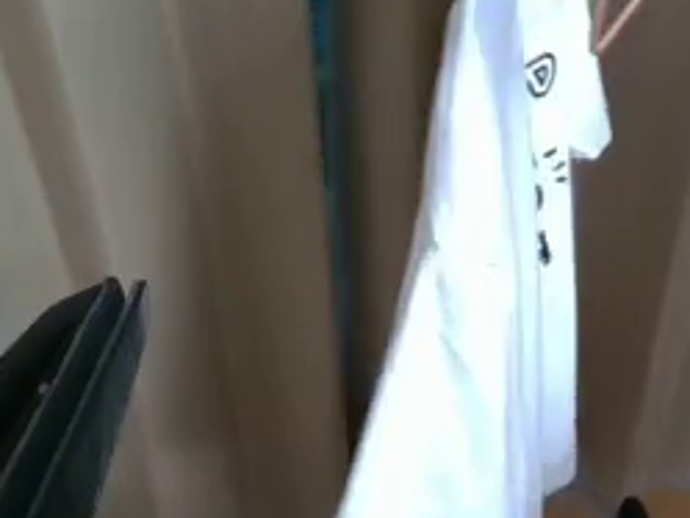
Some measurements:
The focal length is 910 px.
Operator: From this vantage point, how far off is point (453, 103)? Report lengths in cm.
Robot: I'd say 42.2 cm.
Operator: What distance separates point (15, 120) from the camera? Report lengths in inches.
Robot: That's 32.0 in.
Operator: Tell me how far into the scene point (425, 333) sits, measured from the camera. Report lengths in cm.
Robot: Maybe 46.1 cm.
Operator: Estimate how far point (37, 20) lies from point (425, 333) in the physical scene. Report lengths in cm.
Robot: 44.9 cm or so.
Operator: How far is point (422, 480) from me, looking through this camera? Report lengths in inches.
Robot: Approximately 19.9 in.
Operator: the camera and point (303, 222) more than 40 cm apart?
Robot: yep
